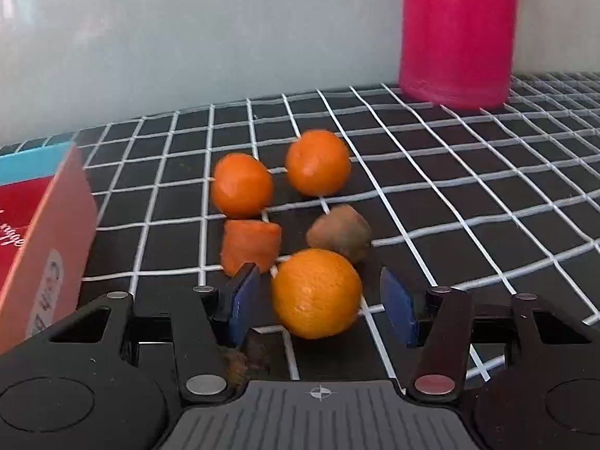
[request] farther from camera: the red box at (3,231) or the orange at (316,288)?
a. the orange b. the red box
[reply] b. the red box
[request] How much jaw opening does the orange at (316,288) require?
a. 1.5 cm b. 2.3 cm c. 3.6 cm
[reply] c. 3.6 cm
